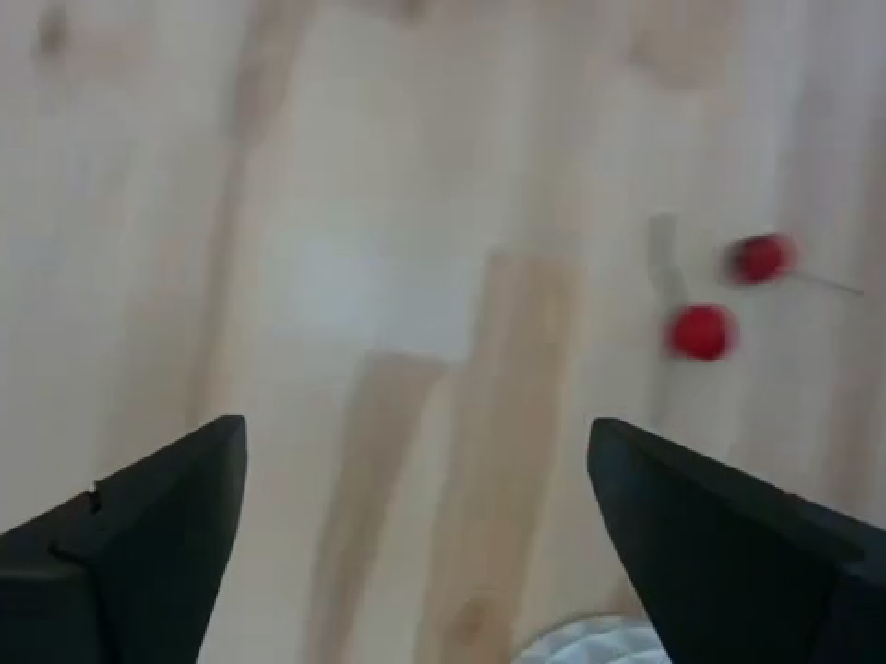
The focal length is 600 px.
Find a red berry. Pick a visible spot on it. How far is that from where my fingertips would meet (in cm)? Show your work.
Where the fingertips would meet: at (422, 442), depth ≈ 11.0 cm
Red berry: at (700, 329), depth ≈ 24.6 cm
Ahead = object depth - fingertip depth = 24.6 - 11.0 = 13.6 cm
Right of the fingertips ≈ 12.8 cm
Down from the fingertips ≈ -2.3 cm
Straight-line distance = √(ahead² + right² + down²) = √(13.6² + 12.8² + (-2.3)²) = 18.8 cm
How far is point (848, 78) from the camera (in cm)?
27.8
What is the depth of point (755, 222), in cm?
26.8
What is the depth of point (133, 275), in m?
0.21
